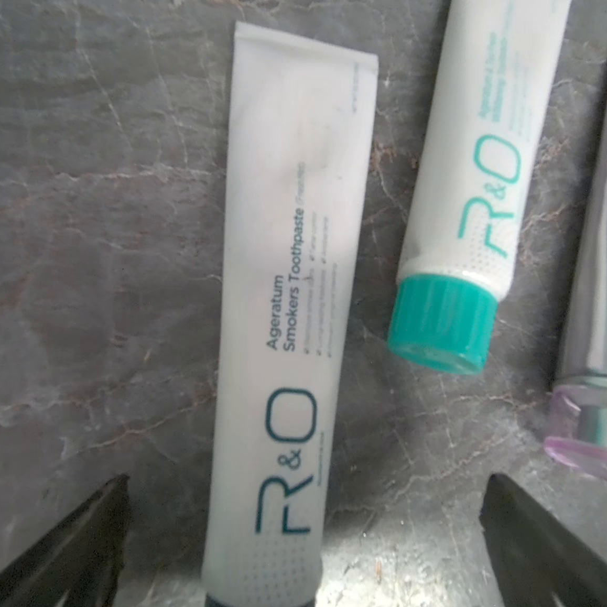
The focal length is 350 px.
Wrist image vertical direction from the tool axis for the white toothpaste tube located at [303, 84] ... Up
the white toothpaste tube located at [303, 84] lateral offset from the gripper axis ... 1 mm to the right
